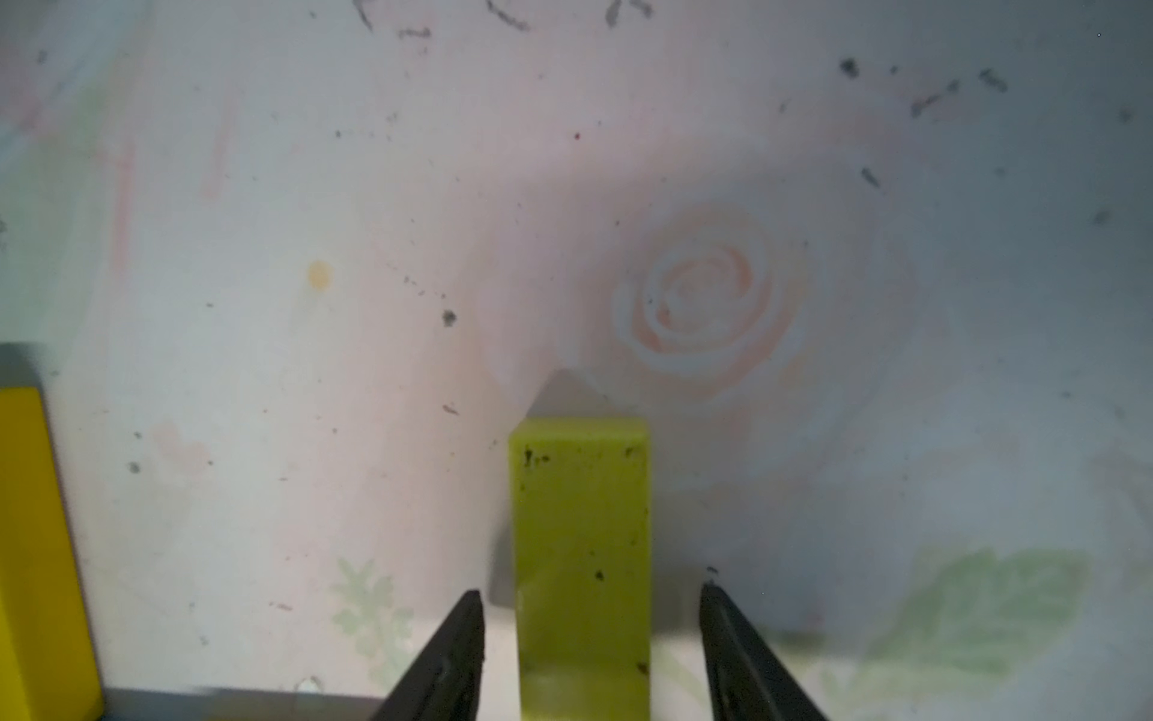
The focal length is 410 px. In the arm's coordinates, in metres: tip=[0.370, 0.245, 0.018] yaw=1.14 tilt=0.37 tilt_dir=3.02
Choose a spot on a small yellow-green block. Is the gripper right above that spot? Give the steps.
Small yellow-green block: at (580, 500)
Spot straight below the gripper: (580, 600)
Gap right in the image ≈ 0.001 m
Gap up in the image ≈ 0.027 m
Image right, in the arm's axes = (cos(yaw), sin(yaw)) = (cos(1.14), sin(1.14)) = (0.418, 0.909)
Image up, in the arm's axes = (-sin(yaw), cos(yaw)) = (-0.909, 0.418)
Move = gap right × image right + gap up × image up = 0.001 × (0.418, 0.909) + 0.027 × (-0.909, 0.418) = (-0.024, 0.012) m
Target = tip + move = (0.370, 0.245) + (-0.024, 0.012) = (0.346, 0.257) m
Distance to move = √((-0.024)² + 0.012²) = 0.027 m
Lined up (within 0.02 m)? 0.027 ≥ 0.02, so no
